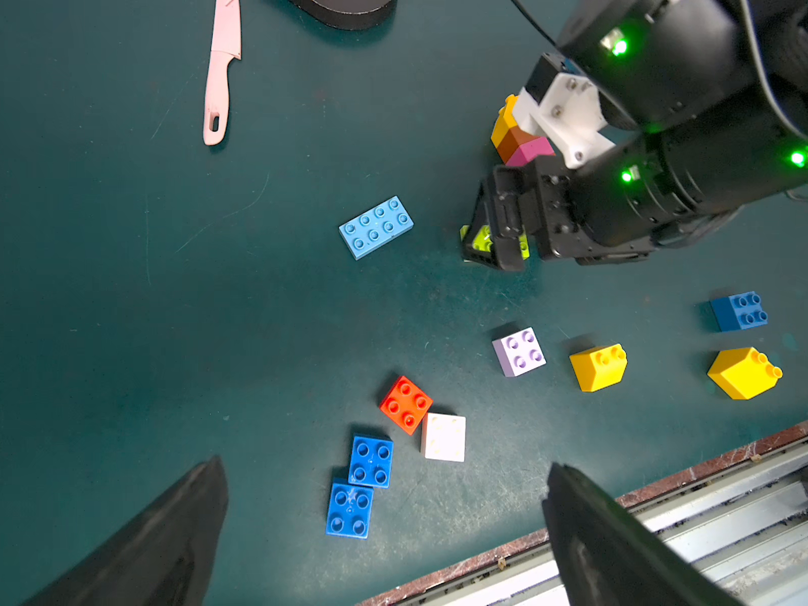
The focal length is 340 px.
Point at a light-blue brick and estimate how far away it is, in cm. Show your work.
Position in the image: (383, 223)
Edges: (346, 244), (405, 210)
Size in the image = sqrt((405 - 346)**2 + (244 - 210)**2) = 68 px
Physical size ~ 6.3 cm
Depth = focal length * physical size / size in the image = 340 * 6.3 / 68 = 31.5 cm
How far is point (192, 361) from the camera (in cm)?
27.5
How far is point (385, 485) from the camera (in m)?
0.257
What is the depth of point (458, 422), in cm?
27.2
